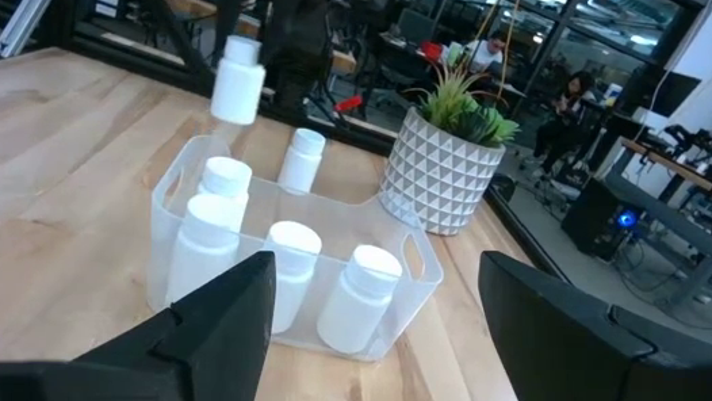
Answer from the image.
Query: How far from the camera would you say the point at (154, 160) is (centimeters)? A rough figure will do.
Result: ~47 centimeters
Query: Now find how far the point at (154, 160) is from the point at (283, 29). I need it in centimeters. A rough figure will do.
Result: ~21 centimeters
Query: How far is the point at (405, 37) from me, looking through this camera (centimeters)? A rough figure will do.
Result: ~352 centimeters
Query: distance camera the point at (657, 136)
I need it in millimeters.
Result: ~3381 millimeters
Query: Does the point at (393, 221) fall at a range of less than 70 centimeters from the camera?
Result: yes
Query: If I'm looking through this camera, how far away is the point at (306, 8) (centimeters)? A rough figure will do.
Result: ~37 centimeters
